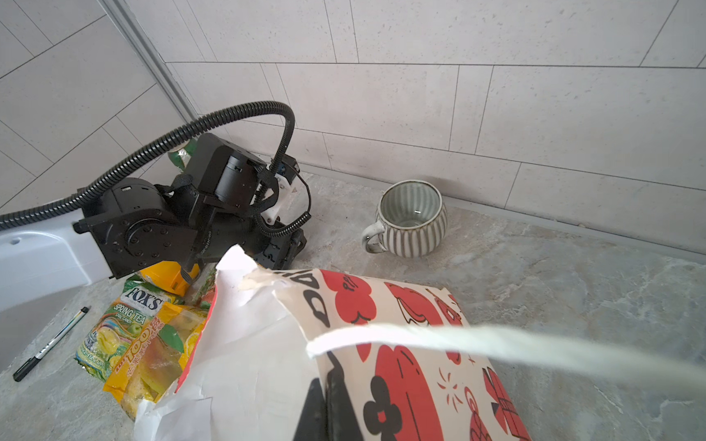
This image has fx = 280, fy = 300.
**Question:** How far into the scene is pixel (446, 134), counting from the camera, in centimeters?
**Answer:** Roughly 43.5 centimeters

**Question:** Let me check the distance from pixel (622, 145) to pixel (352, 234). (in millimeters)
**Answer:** Roughly 346 millimeters

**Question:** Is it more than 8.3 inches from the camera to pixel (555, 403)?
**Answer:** Yes

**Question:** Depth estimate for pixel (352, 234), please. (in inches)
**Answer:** Roughly 18.8 inches

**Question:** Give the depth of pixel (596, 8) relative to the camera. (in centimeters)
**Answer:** Roughly 27.8 centimeters

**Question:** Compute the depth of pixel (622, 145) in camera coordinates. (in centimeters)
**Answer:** Roughly 34.7 centimeters

